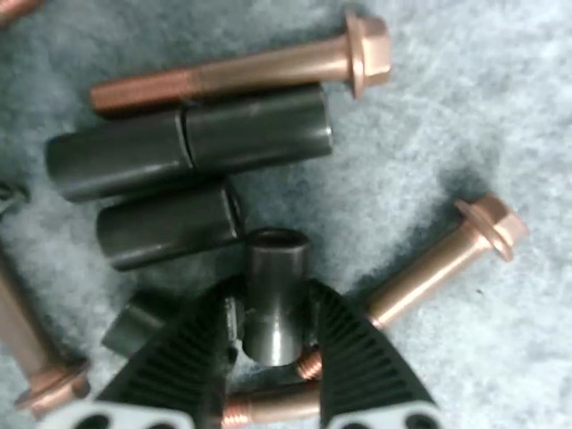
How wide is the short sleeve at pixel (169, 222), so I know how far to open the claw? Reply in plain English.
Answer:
The real-world width of the short sleeve at pixel (169, 222) is close to 1.6 cm.
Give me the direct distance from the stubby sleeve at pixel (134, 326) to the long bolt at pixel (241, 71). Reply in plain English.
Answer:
Between the stubby sleeve at pixel (134, 326) and the long bolt at pixel (241, 71), the distance is 7.2 cm.
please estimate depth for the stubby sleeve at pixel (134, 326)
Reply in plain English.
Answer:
The stubby sleeve at pixel (134, 326) has a depth from the camera of 10.8 cm.
